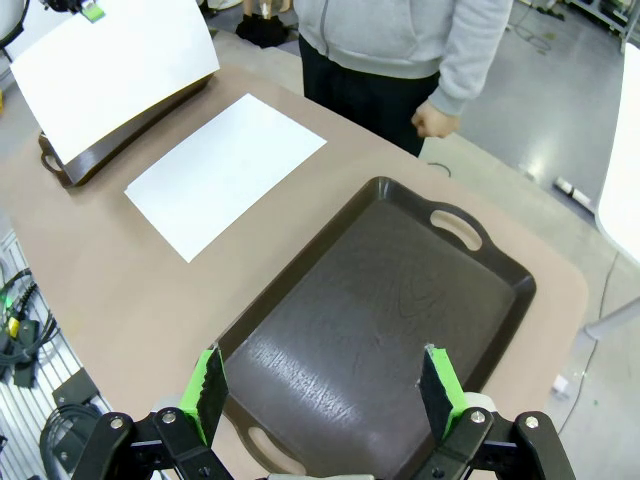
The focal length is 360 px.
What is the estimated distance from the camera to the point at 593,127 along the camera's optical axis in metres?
1.892

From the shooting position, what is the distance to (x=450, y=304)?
455mm

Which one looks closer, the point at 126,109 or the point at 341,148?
the point at 126,109

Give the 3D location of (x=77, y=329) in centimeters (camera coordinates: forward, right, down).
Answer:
(45.8, -37.8, 12.3)

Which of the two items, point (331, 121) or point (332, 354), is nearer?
point (332, 354)

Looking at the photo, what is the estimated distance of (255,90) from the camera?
672 mm

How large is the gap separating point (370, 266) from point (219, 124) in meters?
0.391

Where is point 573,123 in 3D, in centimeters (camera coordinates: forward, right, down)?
(189.9, 167.5, -84.4)

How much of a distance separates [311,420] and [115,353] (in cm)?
29.1

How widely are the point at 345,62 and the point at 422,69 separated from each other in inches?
6.24

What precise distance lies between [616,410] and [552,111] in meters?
1.852

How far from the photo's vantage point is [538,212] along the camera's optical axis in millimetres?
1590

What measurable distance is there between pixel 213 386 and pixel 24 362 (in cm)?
74.9

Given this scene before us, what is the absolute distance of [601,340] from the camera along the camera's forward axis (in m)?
1.276

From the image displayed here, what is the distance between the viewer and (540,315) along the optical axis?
1.469 ft

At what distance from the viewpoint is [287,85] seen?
6.647 ft

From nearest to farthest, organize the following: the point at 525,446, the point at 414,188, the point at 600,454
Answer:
the point at 525,446 < the point at 414,188 < the point at 600,454

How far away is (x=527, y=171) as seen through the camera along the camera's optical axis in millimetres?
1705

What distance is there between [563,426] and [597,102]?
7.705ft

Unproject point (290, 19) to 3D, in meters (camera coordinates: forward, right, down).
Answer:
(2.430, -0.253, -1.805)

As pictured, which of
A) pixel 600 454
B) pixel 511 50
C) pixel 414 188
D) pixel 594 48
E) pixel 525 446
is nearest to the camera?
pixel 525 446

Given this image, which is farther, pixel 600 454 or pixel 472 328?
pixel 600 454

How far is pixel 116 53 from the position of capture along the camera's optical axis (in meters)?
0.393
